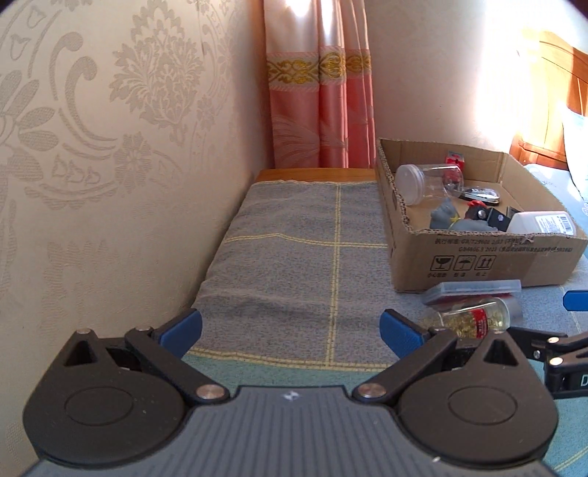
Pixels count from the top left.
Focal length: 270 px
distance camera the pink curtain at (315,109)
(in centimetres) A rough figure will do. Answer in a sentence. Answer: The pink curtain at (315,109) appears at a camera distance of 48 cm.
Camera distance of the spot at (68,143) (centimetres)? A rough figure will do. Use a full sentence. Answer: The distance from the camera to the spot at (68,143) comes out to 12 cm.
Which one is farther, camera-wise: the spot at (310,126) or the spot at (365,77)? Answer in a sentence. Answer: Depth comparison of the spot at (310,126) and the spot at (365,77): the farther is the spot at (365,77).
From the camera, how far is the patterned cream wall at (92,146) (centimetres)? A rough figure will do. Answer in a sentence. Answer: From the lens, the patterned cream wall at (92,146) is about 14 cm away.
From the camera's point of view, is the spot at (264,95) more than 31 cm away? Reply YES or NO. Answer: YES.
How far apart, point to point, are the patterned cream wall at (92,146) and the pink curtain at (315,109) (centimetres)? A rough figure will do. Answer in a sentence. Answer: The estimated distance from the pink curtain at (315,109) to the patterned cream wall at (92,146) is 43 cm.
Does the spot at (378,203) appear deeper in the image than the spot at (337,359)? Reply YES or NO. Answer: YES.
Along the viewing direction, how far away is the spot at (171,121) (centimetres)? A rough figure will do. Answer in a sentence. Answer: The spot at (171,121) lies at roughly 22 cm from the camera.
